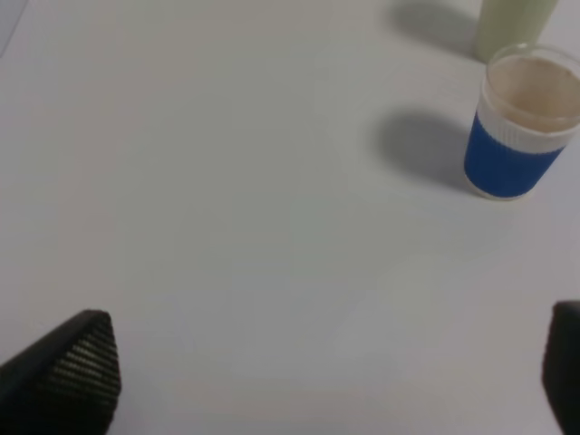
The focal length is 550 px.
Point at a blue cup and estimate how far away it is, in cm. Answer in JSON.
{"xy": [526, 121], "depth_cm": 33.7}
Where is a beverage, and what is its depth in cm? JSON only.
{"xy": [508, 22], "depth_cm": 45.7}
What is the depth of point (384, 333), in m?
0.356
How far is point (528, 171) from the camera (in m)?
0.375
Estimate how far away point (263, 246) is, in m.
0.392
